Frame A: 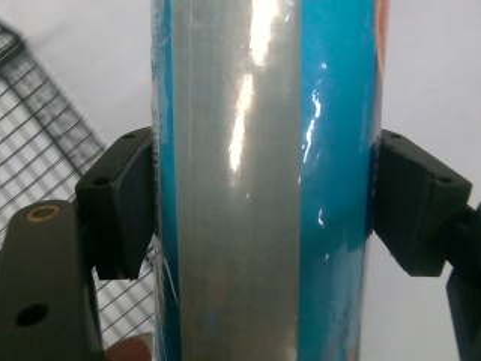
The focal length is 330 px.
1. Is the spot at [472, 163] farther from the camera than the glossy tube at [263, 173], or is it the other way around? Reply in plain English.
The spot at [472, 163] is further.
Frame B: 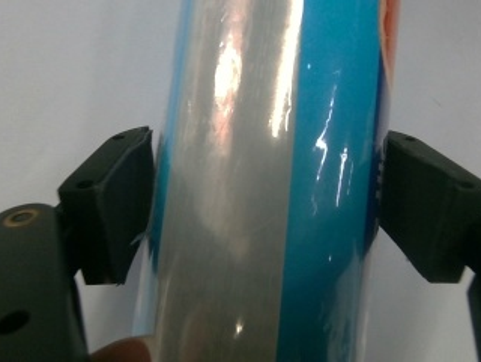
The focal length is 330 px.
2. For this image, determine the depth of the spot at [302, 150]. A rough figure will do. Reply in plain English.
Its depth is about 3 inches.
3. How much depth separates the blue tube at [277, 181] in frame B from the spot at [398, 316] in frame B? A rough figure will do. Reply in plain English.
Looks like 2 inches.
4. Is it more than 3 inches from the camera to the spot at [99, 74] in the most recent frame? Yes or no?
Yes
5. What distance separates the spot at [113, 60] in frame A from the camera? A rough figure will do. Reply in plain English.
Somewhere near 9 inches.
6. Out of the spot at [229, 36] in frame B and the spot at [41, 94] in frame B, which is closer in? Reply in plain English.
It's the spot at [229, 36] in frame B.
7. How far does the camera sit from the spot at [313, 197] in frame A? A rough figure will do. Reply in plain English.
Maybe 3 inches.
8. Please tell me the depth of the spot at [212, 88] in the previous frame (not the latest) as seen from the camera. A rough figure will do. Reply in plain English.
Roughly 3 inches from the viewpoint.
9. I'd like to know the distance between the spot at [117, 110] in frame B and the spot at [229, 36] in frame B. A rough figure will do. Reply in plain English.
Roughly 2 inches in a straight line.
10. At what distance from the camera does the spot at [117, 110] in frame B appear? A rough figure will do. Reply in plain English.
Maybe 4 inches.
